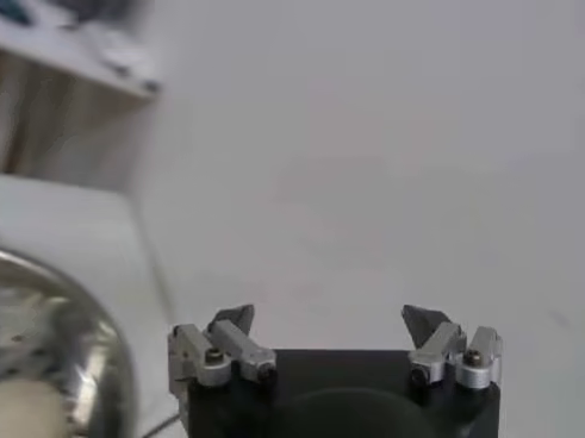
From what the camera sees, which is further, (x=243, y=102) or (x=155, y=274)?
(x=155, y=274)

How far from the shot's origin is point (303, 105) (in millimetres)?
502

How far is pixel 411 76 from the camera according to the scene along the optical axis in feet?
1.249

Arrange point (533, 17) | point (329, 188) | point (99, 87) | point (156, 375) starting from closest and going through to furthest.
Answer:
point (533, 17), point (329, 188), point (156, 375), point (99, 87)

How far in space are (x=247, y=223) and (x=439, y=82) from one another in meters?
0.316

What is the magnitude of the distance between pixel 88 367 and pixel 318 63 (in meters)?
0.409

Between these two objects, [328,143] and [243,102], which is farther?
[243,102]

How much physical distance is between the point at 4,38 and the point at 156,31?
299 mm

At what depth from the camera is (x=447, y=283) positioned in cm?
33.2

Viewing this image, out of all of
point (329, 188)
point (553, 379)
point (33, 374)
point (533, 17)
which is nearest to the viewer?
point (553, 379)

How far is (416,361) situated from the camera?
0.484ft

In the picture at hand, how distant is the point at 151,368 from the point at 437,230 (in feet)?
1.524

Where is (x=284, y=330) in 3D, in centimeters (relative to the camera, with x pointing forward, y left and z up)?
(47.9, 1.0, -13.7)

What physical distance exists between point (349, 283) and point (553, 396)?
20.2 cm

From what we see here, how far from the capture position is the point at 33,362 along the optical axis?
13.32 inches

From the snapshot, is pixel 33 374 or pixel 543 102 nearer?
pixel 543 102

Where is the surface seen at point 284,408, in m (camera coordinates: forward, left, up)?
(0.127, 0.003, -0.062)

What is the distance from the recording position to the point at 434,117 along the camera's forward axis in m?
0.358

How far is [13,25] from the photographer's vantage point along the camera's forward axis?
69.5 centimetres

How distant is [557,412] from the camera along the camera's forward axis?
262 mm

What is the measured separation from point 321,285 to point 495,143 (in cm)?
23.3

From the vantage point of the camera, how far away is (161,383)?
57.3 cm

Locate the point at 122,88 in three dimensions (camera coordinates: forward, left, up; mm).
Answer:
(787, 336, 258)
